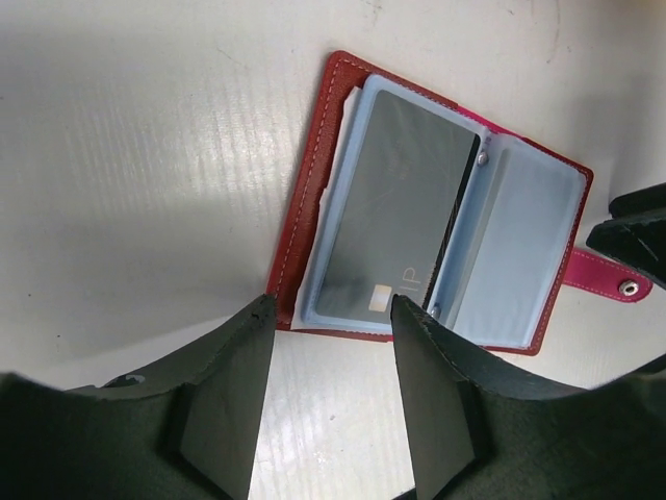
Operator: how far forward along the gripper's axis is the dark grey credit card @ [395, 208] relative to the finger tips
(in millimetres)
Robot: 38
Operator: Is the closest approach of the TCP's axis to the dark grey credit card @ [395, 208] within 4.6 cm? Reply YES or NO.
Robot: YES.
